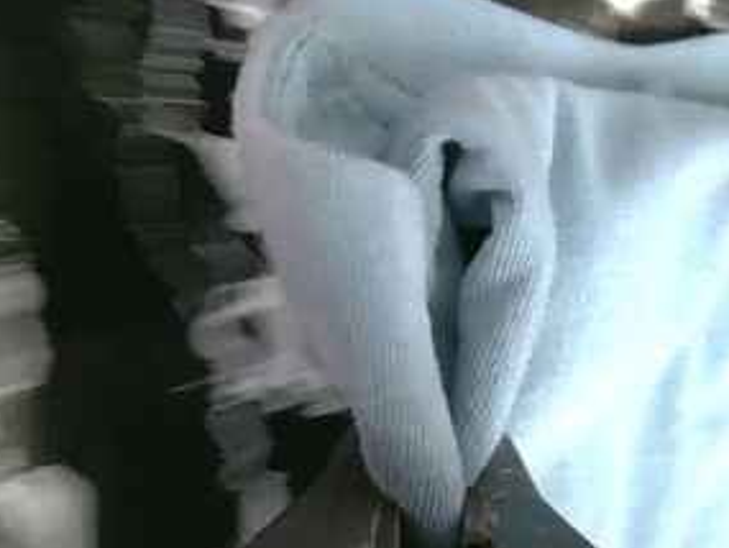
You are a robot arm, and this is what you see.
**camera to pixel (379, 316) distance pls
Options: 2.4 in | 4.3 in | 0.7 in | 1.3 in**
4.3 in

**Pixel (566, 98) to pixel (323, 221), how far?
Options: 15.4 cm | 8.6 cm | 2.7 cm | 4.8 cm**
8.6 cm

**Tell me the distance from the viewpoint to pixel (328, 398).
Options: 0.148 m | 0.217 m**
0.217 m

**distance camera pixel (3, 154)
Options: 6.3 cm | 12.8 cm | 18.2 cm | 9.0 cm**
18.2 cm

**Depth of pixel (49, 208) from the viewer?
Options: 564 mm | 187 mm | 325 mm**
187 mm

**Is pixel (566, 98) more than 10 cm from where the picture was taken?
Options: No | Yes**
Yes

